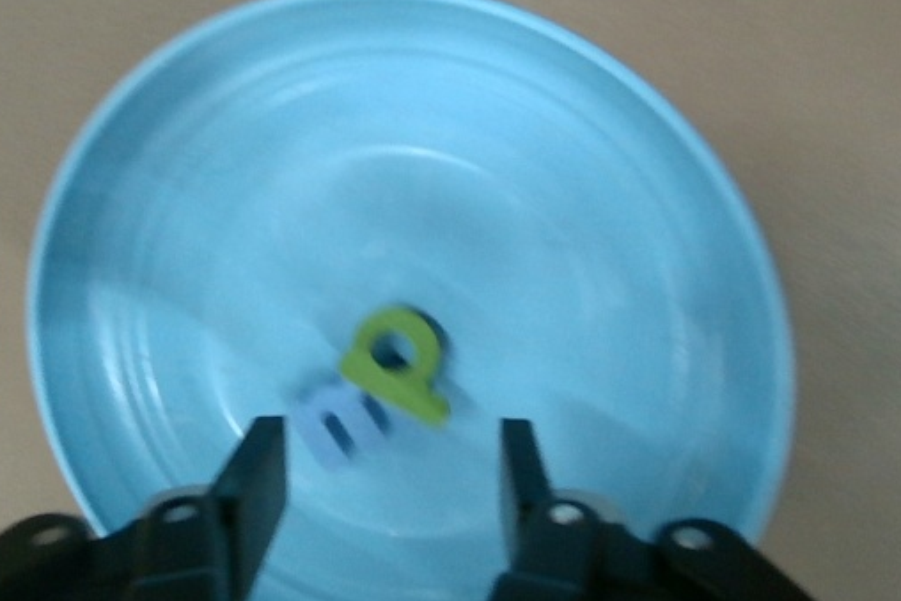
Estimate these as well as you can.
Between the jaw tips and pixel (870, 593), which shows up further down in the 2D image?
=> pixel (870, 593)
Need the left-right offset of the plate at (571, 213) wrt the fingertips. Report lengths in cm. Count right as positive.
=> 4.6
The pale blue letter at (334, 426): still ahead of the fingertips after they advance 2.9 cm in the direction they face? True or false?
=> true
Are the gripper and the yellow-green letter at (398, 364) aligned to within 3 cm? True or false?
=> true
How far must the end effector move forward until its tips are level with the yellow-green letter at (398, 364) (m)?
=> 0.032
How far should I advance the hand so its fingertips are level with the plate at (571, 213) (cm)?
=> 1.7
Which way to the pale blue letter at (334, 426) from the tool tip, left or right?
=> left
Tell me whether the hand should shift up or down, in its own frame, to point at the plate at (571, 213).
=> up
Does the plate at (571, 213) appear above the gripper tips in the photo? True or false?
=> true
